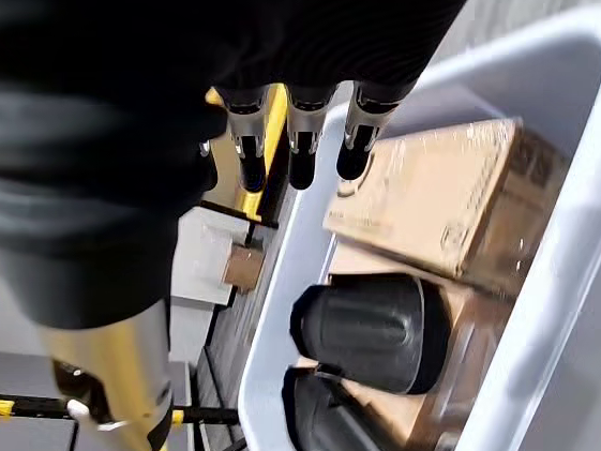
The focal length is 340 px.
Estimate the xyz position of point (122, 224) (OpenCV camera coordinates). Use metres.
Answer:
(-0.027, 0.000, 0.051)

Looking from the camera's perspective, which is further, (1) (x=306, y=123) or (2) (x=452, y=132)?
(2) (x=452, y=132)

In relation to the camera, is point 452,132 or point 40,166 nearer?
point 40,166

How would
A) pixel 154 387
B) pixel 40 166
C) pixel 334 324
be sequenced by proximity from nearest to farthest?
pixel 40 166
pixel 154 387
pixel 334 324

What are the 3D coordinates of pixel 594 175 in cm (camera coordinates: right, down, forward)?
(15.8, -2.7, 19.0)

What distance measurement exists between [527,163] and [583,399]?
17.1cm

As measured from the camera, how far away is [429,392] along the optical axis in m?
0.315

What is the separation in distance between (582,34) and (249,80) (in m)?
0.242

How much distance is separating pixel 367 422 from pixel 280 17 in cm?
39.0

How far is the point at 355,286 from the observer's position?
1.424 feet

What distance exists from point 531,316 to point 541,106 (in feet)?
0.592

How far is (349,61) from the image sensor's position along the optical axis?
0.278 ft

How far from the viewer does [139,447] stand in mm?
78

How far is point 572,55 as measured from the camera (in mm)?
236

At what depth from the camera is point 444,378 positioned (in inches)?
12.34

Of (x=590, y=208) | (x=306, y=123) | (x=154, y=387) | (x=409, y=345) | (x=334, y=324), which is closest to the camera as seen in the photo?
(x=154, y=387)

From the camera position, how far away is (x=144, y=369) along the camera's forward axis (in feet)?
0.225

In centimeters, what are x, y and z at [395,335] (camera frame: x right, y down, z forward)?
(9.8, 11.4, 34.9)

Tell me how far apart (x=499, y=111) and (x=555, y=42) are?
78 mm

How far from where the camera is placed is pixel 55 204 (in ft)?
0.153

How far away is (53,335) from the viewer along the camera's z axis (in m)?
0.057

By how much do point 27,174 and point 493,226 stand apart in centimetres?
30.8
